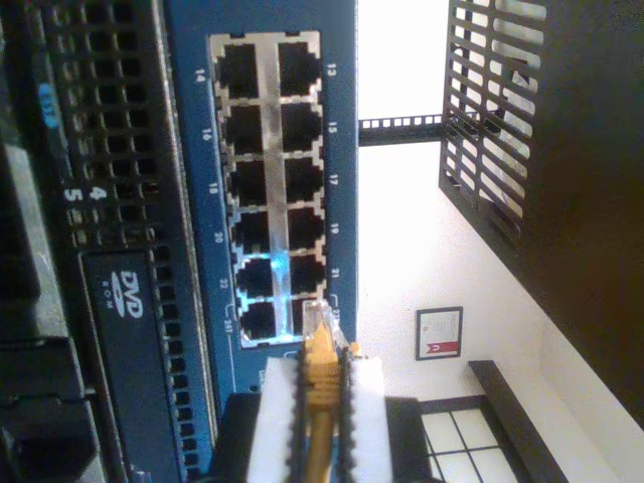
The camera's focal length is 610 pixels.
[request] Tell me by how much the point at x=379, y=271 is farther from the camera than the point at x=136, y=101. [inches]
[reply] 149.4 inches
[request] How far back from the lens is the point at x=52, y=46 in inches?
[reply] 5.0 inches
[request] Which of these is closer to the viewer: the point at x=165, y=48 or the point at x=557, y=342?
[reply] the point at x=165, y=48
